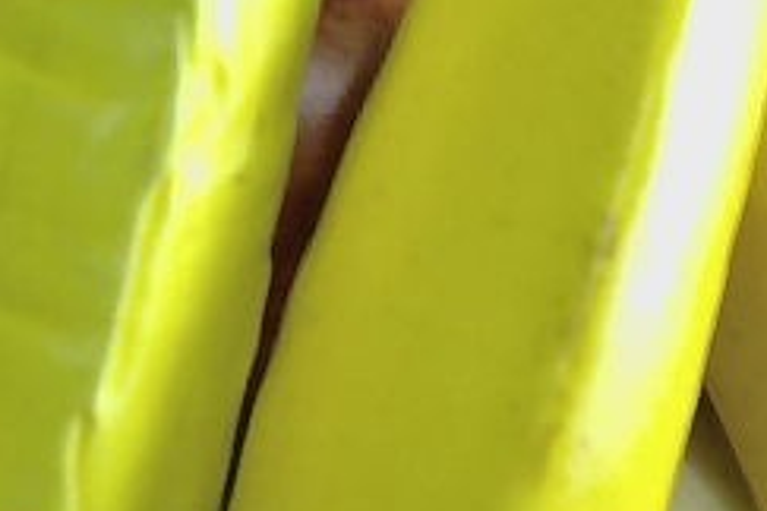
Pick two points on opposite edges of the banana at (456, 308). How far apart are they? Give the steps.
True size ≈ 3.7 cm
Endpoints: (300, 270), (698, 369)
Apparent size = √((698 − 300)² + (369 − 270)²) = 410 px
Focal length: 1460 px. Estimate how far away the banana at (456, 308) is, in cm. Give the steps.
Distance from the camera = focal length × true size / apparent size = 1460 × 3.7 / 410 = 13.2 cm
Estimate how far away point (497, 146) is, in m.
0.12
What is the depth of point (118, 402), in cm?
13.0
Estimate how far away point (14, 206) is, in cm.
13.3
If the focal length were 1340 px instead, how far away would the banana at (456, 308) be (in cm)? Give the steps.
Distance from the camera = focal length × true size / apparent size = 1340 × 3.7 / 410 = 12.1 cm
